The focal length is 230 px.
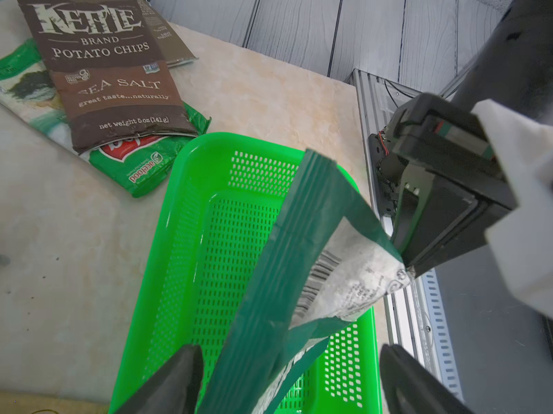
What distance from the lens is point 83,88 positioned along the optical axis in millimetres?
355

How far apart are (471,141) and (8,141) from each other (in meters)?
0.506

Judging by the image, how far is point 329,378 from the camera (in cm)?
29.9

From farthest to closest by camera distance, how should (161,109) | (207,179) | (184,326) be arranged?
(161,109) → (207,179) → (184,326)

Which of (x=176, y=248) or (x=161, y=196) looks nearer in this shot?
(x=176, y=248)

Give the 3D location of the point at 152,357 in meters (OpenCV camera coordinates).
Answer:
(-0.117, 0.135, 0.219)

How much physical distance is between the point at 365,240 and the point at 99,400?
0.334 meters

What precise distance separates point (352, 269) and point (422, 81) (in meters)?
0.747

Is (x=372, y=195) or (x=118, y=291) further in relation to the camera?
(x=372, y=195)

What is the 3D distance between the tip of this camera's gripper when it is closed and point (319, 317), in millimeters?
22

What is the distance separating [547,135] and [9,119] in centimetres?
54.7

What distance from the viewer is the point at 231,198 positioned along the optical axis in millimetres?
385

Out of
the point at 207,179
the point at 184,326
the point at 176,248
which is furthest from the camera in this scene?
the point at 207,179

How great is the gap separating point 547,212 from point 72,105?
18.68 inches

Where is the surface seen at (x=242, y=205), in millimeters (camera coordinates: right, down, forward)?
(-55, -1, 387)

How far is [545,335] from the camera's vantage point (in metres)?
0.471

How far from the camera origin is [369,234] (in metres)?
0.108

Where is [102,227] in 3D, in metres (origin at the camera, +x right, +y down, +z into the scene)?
(-0.234, 0.027, 0.320)

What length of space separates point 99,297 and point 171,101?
0.288 metres

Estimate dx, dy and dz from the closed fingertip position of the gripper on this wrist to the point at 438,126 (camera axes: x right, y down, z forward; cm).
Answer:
(7.2, -9.0, 1.4)

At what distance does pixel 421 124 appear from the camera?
0.367 ft

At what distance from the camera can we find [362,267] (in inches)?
4.48

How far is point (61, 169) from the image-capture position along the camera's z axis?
33.5 cm

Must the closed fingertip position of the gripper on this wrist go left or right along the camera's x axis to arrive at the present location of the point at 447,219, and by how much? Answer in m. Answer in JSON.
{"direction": "right", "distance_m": 0.088}

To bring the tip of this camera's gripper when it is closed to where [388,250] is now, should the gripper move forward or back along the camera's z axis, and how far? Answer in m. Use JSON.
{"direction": "forward", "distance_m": 0.031}

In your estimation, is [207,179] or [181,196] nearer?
[181,196]

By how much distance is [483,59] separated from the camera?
0.391 ft
